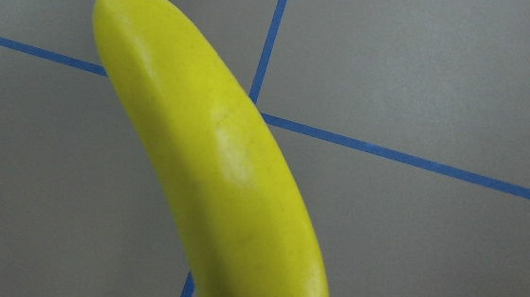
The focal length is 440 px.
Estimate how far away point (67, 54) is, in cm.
49.2
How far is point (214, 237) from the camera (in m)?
0.13
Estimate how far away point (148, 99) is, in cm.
15.2
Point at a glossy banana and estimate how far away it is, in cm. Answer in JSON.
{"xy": [238, 208], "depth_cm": 13.1}
